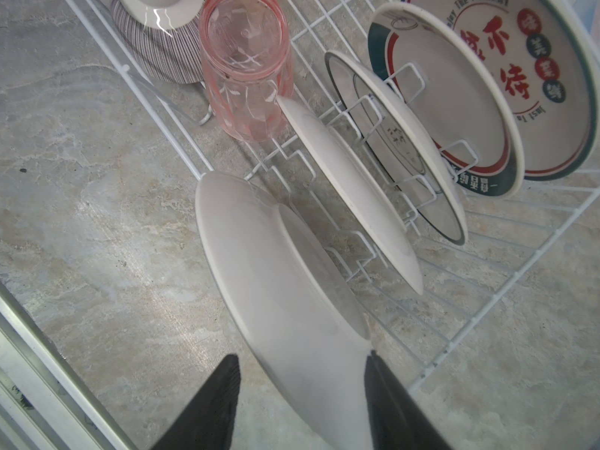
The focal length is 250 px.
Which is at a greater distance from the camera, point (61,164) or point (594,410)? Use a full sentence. Of the two, point (61,164) and point (594,410), the farther is point (594,410).
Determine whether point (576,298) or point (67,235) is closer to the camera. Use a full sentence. Between point (576,298) and point (67,235), the lens is nearest to point (67,235).
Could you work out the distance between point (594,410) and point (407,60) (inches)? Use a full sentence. The actual distance between point (594,410) and point (407,60) is close to 19.2in.
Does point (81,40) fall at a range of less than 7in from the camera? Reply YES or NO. NO
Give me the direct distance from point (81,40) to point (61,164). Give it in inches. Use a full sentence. The 3D distance between point (81,40) and point (61,164) comes to 4.9in.
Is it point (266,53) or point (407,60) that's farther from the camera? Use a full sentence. Of point (266,53) and point (407,60), the one sitting further away is point (407,60).
